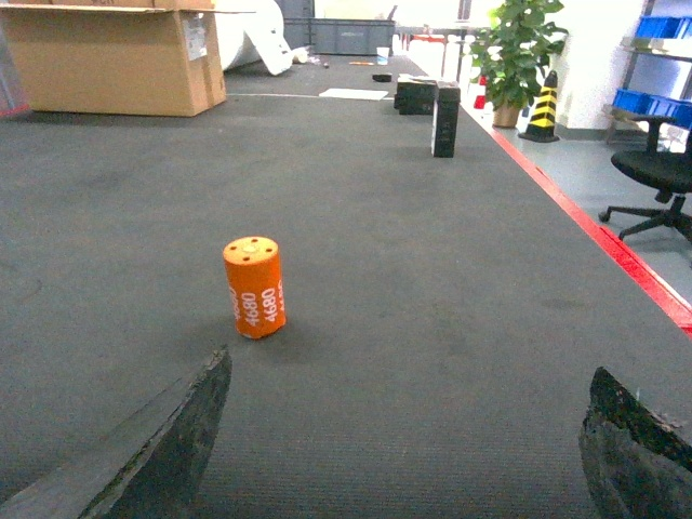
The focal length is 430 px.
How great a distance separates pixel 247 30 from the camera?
178.3 centimetres

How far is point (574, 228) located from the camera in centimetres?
60.8

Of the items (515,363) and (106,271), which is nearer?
(515,363)

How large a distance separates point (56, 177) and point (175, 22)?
529 millimetres

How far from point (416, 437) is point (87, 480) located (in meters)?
0.273

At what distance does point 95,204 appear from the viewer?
2.114 ft

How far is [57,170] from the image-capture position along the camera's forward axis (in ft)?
2.541

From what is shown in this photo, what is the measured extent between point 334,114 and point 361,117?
0.286 feet

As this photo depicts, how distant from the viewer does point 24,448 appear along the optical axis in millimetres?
293

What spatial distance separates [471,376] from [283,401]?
15.2 centimetres

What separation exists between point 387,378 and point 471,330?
0.104 meters

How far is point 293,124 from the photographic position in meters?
1.107

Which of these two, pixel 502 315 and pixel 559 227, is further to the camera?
pixel 559 227

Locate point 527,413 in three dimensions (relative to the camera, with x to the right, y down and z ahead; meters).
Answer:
(0.129, 0.108, 0.325)

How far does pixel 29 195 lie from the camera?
0.675 meters

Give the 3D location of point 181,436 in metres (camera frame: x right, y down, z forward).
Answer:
(-0.031, 0.030, 0.077)

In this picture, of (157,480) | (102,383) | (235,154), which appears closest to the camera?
(157,480)

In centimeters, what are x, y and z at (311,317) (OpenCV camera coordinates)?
(-4.0, 4.5, 41.4)

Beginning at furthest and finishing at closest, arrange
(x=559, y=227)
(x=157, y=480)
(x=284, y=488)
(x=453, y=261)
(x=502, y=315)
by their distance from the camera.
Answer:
(x=559, y=227) → (x=453, y=261) → (x=502, y=315) → (x=284, y=488) → (x=157, y=480)

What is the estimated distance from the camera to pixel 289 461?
29.2 cm

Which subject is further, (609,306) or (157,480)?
(609,306)

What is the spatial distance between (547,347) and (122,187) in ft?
2.188

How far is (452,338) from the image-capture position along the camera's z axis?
15.47 inches
